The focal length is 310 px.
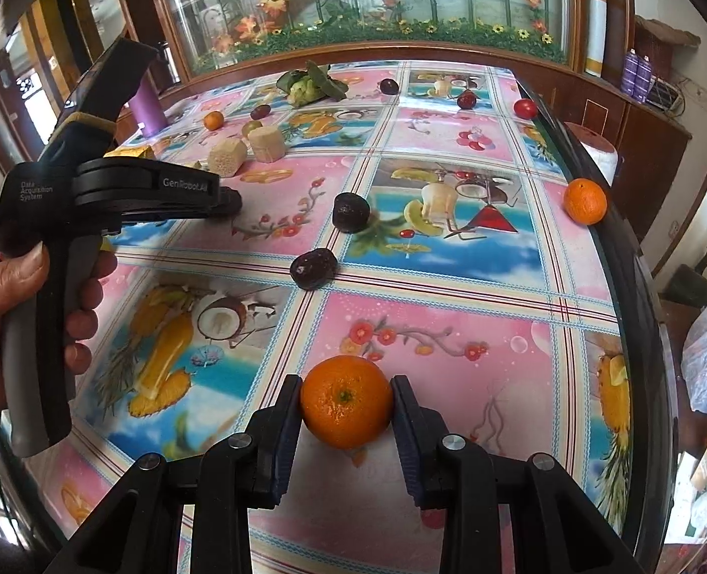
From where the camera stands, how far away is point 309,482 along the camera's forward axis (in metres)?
0.106

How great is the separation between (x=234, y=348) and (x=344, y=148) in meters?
0.213

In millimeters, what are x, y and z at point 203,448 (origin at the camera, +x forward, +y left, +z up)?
(117, 70, -75)

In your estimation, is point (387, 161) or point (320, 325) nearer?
point (320, 325)

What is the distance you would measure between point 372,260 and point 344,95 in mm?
329

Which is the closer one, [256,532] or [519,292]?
[256,532]

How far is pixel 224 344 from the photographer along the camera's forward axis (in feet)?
0.504

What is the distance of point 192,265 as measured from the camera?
0.649 ft

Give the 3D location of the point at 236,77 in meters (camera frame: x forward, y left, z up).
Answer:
(1.106, 0.526, 0.984)

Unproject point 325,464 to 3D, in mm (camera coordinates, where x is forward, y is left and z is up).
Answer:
(111, 11, -72)

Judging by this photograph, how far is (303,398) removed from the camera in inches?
3.99

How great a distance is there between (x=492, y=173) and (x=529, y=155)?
0.069m

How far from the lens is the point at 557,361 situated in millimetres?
125

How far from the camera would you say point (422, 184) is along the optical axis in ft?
0.732

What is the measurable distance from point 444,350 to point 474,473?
82mm

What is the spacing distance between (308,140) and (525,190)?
0.716 ft

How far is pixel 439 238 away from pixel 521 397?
4.21 inches

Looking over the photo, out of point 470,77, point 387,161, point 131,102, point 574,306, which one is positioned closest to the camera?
point 574,306

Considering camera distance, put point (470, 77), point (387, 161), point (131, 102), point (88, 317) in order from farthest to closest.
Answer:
point (131, 102), point (470, 77), point (387, 161), point (88, 317)

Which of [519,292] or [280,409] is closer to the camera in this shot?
[280,409]

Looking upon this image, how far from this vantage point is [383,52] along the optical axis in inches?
36.88

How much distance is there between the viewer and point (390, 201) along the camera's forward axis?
0.699ft

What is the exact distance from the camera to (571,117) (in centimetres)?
88.9
